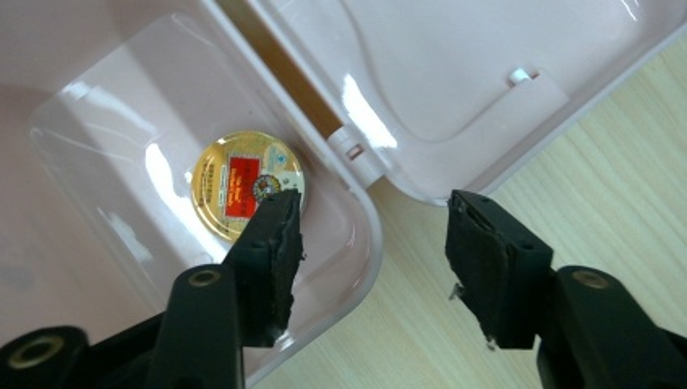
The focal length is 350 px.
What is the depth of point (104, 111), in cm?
24.0
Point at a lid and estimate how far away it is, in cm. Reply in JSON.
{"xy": [451, 81], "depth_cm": 22.9}
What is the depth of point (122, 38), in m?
0.24
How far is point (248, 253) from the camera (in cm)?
7.2
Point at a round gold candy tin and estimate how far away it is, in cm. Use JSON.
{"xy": [248, 167], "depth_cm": 21.2}
